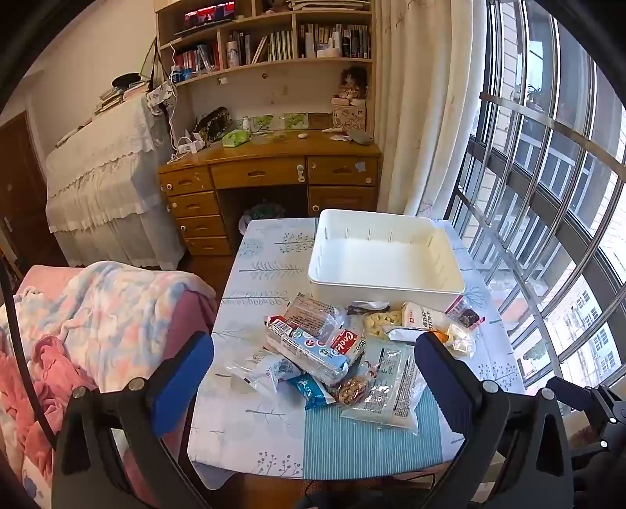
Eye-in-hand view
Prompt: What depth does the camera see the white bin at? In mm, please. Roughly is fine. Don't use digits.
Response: Six hundred one millimetres

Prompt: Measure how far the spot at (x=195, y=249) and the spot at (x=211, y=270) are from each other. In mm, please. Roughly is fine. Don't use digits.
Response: One hundred eighty-nine millimetres

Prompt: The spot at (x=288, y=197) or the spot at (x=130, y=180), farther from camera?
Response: The spot at (x=288, y=197)

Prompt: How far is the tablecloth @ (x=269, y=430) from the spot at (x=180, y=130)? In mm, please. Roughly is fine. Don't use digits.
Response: One thousand six hundred thirteen millimetres

